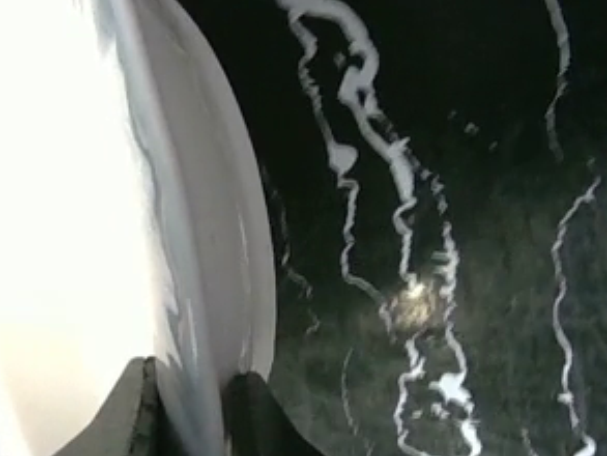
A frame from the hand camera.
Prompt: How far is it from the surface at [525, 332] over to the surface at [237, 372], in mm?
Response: 104

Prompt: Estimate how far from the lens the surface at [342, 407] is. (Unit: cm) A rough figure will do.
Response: 24

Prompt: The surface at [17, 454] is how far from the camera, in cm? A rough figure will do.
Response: 23

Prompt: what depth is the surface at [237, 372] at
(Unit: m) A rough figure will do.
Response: 0.13

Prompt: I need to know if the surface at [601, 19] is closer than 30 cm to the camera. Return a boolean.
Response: true

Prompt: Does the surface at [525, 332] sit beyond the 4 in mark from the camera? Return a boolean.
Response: true

